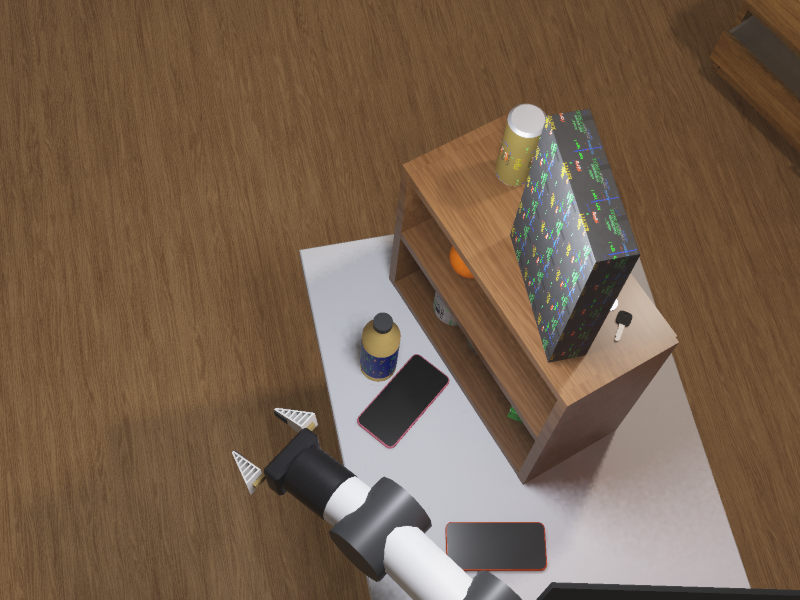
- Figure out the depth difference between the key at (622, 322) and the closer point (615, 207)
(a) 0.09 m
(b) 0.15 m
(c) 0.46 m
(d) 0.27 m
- d
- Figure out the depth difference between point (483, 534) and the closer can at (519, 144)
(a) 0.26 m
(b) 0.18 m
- a
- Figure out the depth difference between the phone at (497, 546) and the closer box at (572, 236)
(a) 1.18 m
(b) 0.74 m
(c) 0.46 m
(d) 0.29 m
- c
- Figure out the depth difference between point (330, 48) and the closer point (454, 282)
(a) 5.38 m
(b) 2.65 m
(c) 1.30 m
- c
